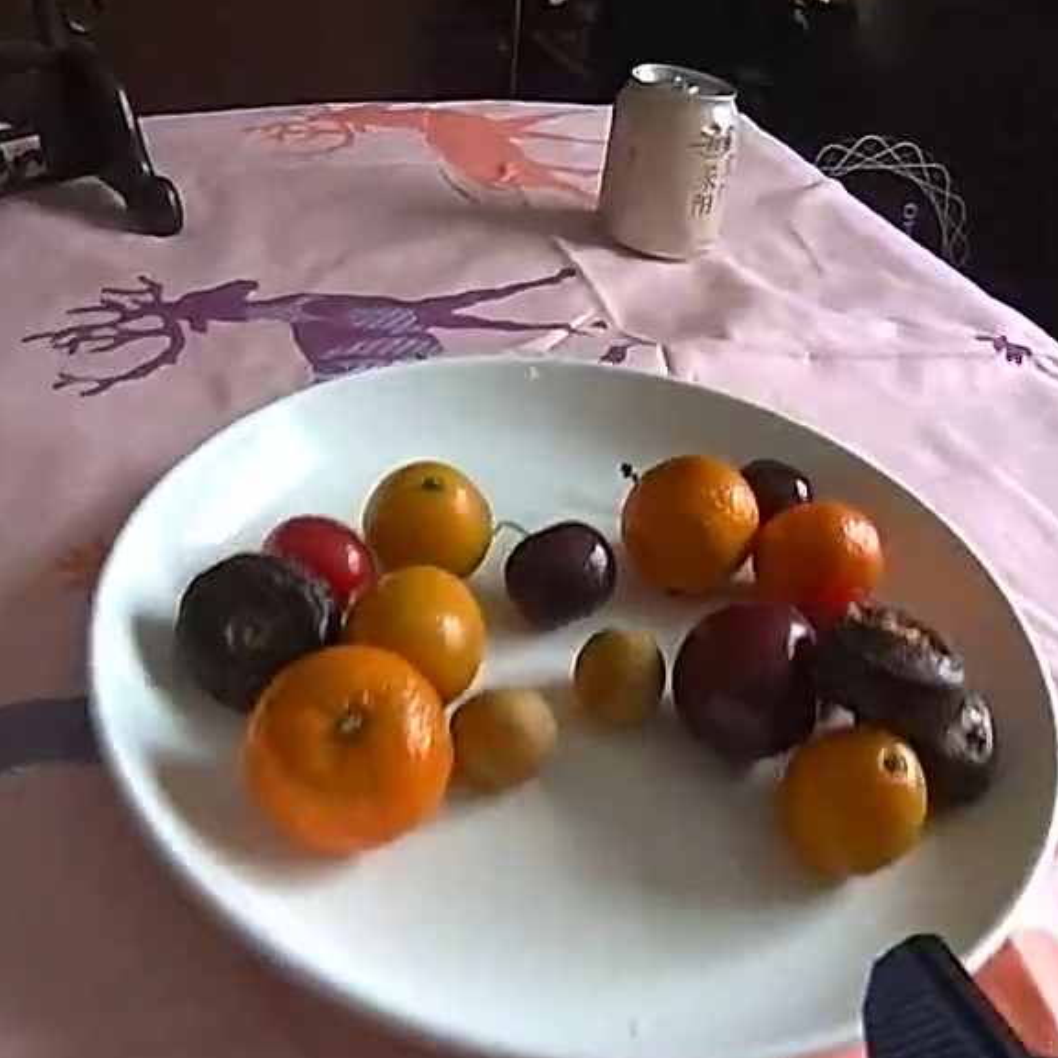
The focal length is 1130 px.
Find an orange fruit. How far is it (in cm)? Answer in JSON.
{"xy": [351, 760], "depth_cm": 23.4}
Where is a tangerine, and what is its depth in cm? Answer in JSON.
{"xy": [686, 521], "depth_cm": 31.1}
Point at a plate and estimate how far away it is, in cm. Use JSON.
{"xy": [626, 917], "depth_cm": 24.7}
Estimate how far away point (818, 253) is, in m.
0.548
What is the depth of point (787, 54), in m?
1.125
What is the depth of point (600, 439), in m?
0.369
